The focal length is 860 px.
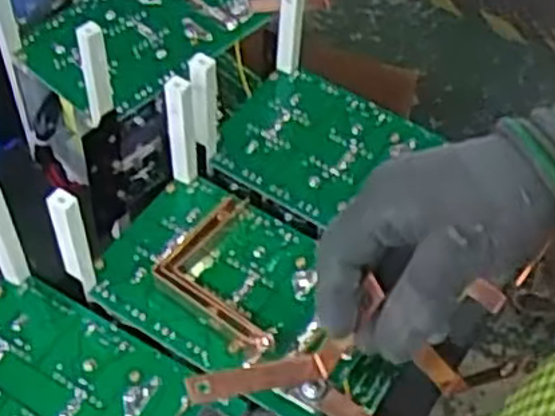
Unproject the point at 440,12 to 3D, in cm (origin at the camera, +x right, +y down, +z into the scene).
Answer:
(36.3, -43.4, 191.8)

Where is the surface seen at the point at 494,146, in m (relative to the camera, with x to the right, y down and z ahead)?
(0.102, -0.029, 0.402)

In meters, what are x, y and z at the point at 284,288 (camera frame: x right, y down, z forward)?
(0.004, 0.048, 0.514)

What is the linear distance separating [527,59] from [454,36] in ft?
0.540

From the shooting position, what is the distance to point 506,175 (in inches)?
15.28

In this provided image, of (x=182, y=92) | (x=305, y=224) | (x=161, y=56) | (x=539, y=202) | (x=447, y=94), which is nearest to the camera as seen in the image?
(x=539, y=202)

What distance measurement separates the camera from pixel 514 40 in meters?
1.878

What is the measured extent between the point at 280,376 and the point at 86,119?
253 millimetres

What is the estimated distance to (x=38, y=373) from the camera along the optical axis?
475mm

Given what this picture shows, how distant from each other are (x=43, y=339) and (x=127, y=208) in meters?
0.189

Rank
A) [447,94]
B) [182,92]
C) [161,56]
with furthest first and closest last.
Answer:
[447,94]
[161,56]
[182,92]

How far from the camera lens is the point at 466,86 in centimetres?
180.3

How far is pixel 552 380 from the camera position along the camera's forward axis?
437mm

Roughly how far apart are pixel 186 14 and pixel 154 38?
1.35 inches

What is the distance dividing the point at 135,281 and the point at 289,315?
9.4cm

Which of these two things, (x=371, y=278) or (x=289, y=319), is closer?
(x=371, y=278)

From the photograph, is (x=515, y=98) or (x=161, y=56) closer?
(x=161, y=56)

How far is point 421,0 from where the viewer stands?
193.0 centimetres

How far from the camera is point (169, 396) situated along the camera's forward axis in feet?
1.543

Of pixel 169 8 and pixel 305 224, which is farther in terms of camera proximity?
pixel 169 8

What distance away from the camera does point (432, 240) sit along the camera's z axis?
0.385 m

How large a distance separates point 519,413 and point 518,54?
1.520 m

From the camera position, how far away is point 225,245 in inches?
20.69
